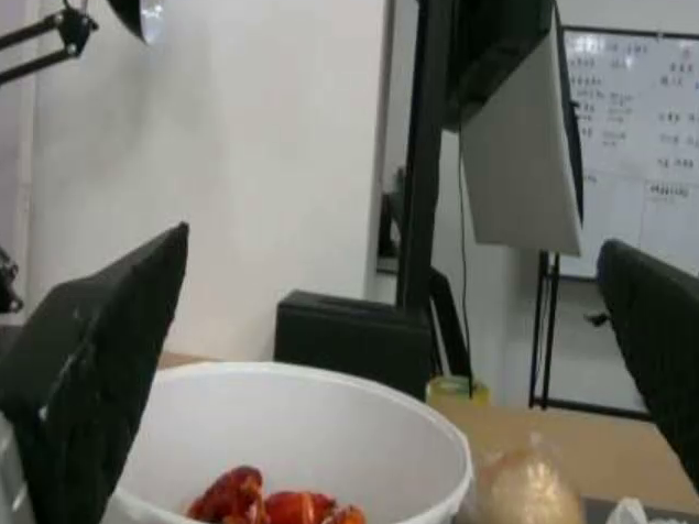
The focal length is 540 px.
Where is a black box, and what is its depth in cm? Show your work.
Pixel: (370, 340)
Edges: (277, 317), (431, 359)
Size in the image = sqrt((431 - 277)**2 + (359 - 317)**2) = 160 px
Physical size ~ 20.0 cm
Depth = focal length * physical size / size in the image = 540 * 20.0 / 160 = 67.5 cm
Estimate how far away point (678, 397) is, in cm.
10.2
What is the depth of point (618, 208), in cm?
279.0
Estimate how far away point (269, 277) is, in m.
0.825
